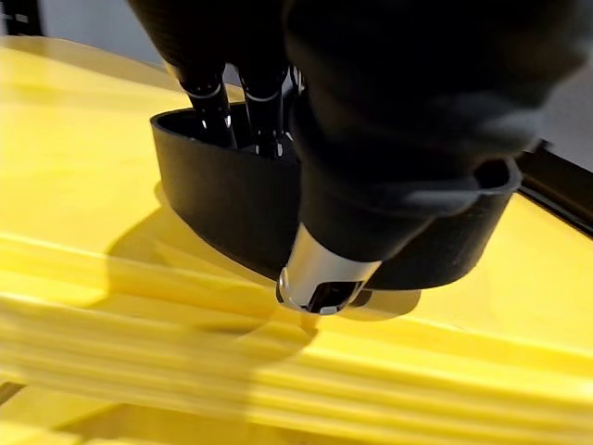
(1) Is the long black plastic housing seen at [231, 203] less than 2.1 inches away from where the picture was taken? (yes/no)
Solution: No
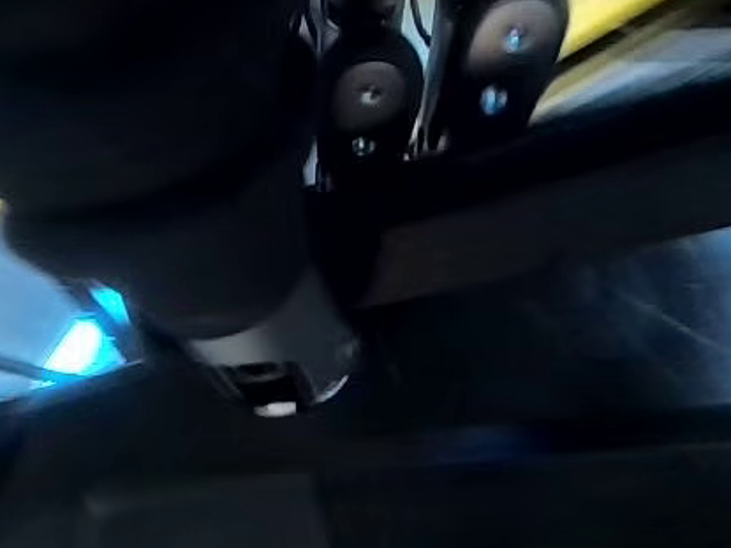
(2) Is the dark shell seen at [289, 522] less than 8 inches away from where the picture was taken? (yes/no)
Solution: Yes
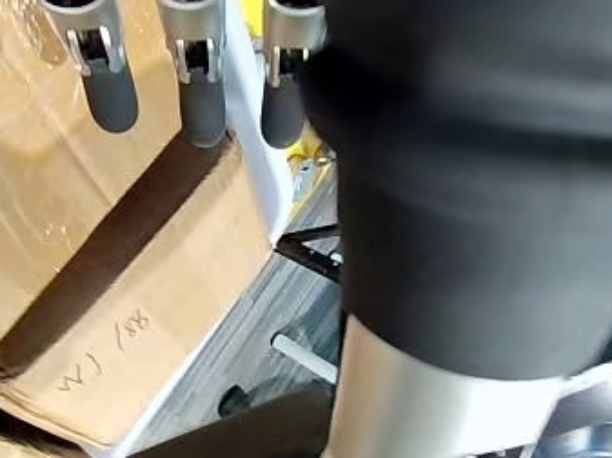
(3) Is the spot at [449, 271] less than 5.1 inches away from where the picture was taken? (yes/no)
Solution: Yes
